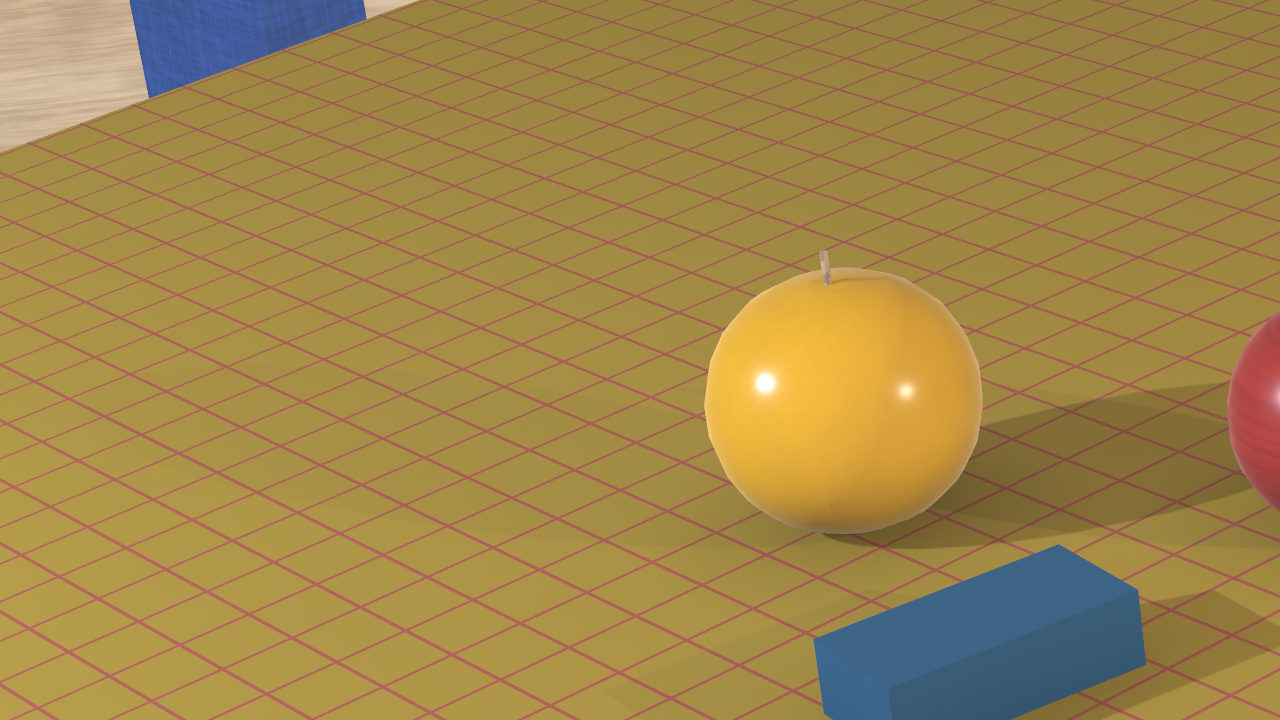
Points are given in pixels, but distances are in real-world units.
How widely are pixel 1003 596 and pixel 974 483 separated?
0.420 feet

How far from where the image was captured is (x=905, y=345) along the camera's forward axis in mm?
1245

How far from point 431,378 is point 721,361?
0.200 metres

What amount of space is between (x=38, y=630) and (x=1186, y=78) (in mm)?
531

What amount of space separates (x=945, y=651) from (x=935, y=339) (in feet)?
0.429

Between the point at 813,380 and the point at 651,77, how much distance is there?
1.543 feet

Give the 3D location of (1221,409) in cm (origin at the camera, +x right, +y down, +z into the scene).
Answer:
(18.3, 1.6, 132.7)

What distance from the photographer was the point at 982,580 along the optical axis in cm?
118.9

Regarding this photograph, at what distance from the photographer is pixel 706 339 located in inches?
56.58

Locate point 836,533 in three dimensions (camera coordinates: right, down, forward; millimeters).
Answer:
(59, 52, 1272)

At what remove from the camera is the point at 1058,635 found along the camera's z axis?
116.1cm

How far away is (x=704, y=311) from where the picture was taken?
1460 mm

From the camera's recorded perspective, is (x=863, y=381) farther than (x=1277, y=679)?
Yes

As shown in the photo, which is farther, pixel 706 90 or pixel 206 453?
pixel 706 90

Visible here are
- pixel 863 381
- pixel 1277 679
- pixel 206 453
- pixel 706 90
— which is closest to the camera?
pixel 1277 679

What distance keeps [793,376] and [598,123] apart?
425 millimetres

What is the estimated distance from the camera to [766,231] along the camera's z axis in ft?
4.989

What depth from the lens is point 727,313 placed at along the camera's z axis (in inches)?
57.31

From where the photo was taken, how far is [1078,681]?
1169 millimetres

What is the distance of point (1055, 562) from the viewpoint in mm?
1193

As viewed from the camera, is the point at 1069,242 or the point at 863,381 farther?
the point at 1069,242

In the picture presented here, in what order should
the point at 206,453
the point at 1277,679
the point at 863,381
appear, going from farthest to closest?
the point at 206,453
the point at 863,381
the point at 1277,679

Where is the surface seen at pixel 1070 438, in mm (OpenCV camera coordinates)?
(135, 25, 1323)
